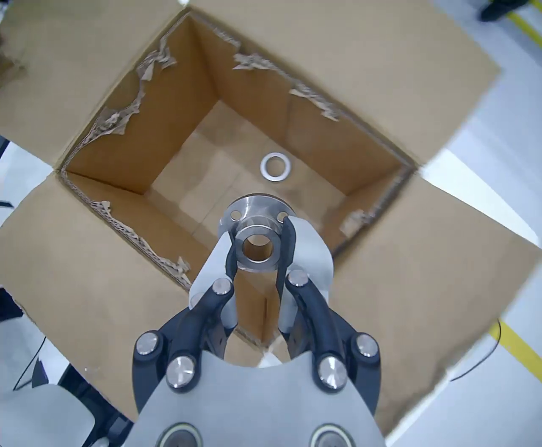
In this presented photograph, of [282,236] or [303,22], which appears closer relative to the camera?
[282,236]

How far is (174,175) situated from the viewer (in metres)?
0.37

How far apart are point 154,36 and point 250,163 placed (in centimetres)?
20.7

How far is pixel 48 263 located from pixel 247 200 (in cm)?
21.6

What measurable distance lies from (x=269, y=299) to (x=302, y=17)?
365mm

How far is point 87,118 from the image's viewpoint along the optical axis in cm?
21.0

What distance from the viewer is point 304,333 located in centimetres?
7.4

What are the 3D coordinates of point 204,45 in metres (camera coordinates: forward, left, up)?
(0.250, 0.078, 0.222)

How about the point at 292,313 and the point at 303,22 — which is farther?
the point at 303,22

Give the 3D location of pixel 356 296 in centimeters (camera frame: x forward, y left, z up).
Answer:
(18.9, -8.3, -6.9)

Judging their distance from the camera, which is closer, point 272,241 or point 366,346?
point 366,346

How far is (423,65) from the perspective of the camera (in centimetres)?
17.9

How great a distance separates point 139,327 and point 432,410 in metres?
0.55

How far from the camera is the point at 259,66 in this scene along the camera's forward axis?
21.3cm

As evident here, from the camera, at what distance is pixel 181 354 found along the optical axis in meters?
0.06

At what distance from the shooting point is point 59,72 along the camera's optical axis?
19.2cm

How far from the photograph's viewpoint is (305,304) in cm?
7.8

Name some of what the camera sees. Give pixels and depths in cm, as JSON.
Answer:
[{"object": "box", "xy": [139, 139], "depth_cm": 28.5}, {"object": "metal flange", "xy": [254, 208], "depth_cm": 12.8}]
